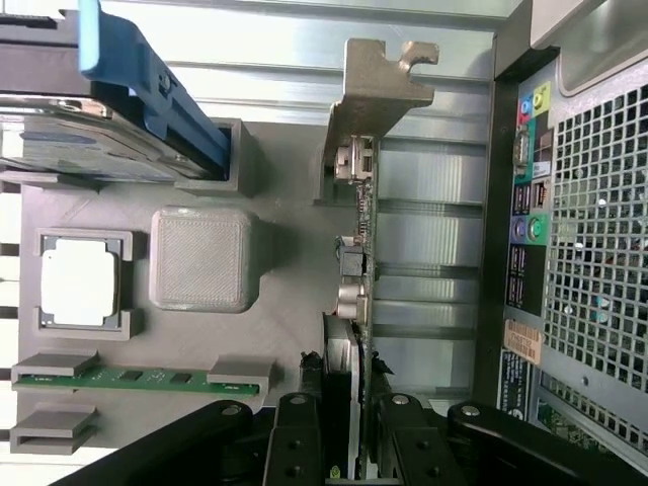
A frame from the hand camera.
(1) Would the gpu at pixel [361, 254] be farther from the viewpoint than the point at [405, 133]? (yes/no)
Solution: no
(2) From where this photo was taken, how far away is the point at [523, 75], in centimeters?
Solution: about 22.4 cm
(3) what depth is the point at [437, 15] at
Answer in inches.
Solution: about 9.8 in
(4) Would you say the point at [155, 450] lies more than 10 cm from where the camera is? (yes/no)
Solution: no
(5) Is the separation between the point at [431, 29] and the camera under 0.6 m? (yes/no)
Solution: yes
